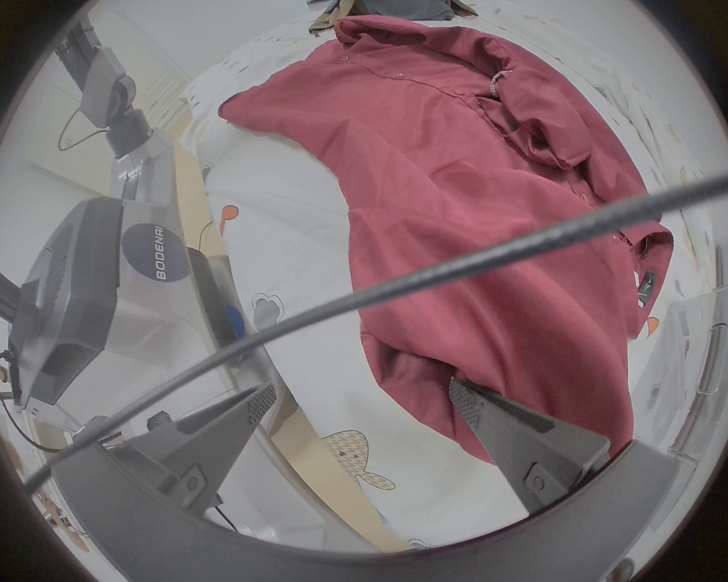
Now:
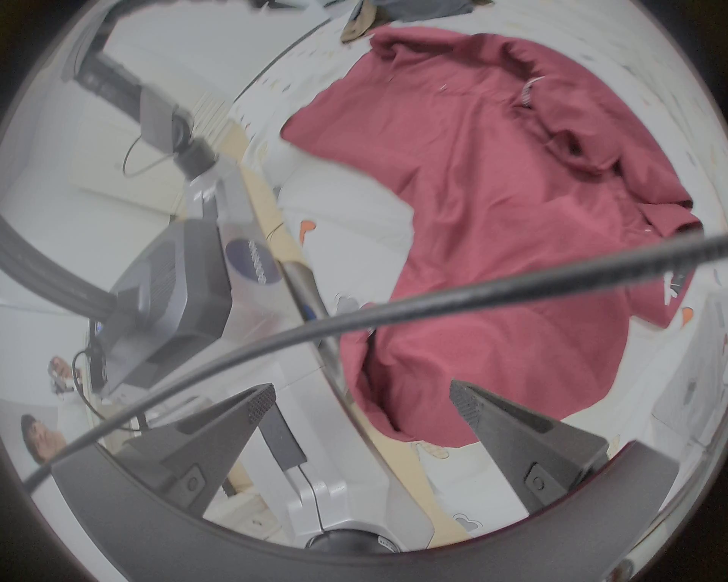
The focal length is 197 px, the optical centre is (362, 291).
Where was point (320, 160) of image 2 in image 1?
[256, 140]
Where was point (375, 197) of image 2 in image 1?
[309, 181]
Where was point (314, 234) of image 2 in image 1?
[236, 222]
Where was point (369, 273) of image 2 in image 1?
[292, 271]
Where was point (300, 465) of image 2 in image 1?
[218, 506]
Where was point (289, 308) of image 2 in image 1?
[192, 313]
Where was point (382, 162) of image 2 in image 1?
[321, 140]
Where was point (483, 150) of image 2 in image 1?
[440, 137]
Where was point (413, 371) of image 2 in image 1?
moved
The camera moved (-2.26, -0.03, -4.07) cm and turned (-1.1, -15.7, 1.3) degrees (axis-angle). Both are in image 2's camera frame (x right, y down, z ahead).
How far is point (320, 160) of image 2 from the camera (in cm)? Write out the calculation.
In image 1: (256, 140)
Lens distortion: too large to triangulate
Depth ≈ 28.5 cm
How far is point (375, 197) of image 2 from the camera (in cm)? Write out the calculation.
In image 1: (309, 181)
Lens distortion: too large to triangulate
Depth ≈ 23.1 cm
